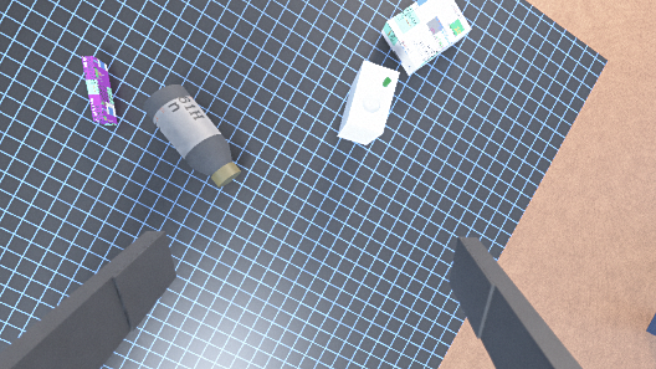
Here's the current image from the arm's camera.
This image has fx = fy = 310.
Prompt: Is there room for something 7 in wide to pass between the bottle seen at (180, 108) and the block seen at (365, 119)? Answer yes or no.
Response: no

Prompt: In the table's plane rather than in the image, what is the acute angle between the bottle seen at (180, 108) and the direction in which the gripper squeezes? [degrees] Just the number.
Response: 51

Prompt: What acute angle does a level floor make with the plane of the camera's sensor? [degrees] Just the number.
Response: 5

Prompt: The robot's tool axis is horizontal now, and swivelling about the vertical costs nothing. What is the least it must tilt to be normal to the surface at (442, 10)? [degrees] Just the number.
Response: 90

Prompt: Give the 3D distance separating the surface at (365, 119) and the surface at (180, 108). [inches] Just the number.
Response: 7

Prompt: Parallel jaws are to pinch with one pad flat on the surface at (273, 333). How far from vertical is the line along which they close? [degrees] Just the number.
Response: 0

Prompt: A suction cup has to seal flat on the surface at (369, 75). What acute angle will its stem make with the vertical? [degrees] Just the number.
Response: 0

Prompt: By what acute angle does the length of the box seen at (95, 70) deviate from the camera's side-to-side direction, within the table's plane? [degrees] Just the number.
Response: 82

